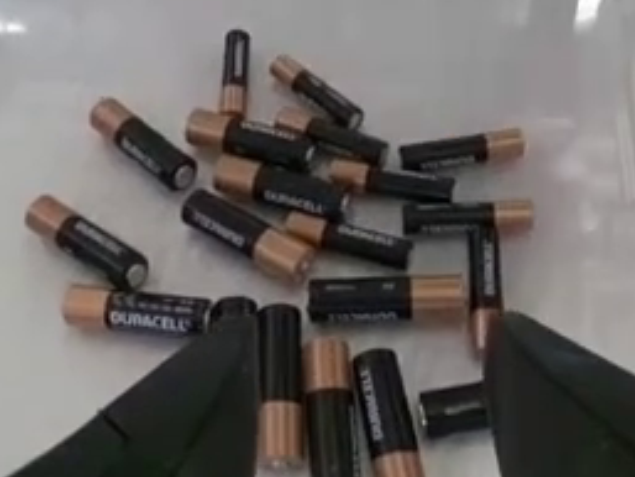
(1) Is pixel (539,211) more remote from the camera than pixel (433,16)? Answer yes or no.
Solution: No.
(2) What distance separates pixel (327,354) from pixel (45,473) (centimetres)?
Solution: Approx. 17.7 cm.
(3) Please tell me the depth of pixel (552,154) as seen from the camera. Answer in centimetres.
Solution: Approx. 28.4 cm.
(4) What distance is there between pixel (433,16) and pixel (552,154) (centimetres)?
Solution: Approx. 8.3 cm.
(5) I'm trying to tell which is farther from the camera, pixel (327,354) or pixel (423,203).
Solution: Pixel (423,203).
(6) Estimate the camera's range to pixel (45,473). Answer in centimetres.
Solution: Approx. 6.5 cm.
